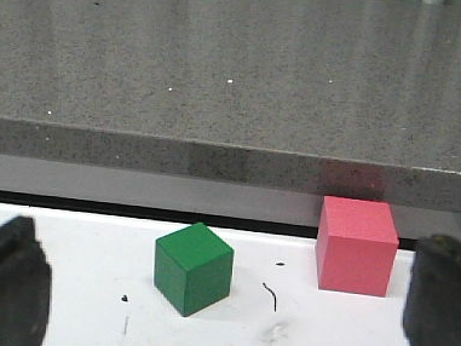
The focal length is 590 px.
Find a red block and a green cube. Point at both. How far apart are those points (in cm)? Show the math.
Red block: at (356, 248), depth ≈ 50.7 cm
Green cube: at (192, 261), depth ≈ 47.4 cm
Difference in the image plane ≈ 13.7 cm
Depth difference = 50.7 - 47.4 = 3.3 cm
Straight-line distance = √(difference in the image plane² + depth difference²) = √(13.7² + 3.3²) = 14.1 cm
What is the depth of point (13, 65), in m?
0.669
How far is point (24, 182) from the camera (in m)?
0.596
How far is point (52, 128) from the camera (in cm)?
56.1
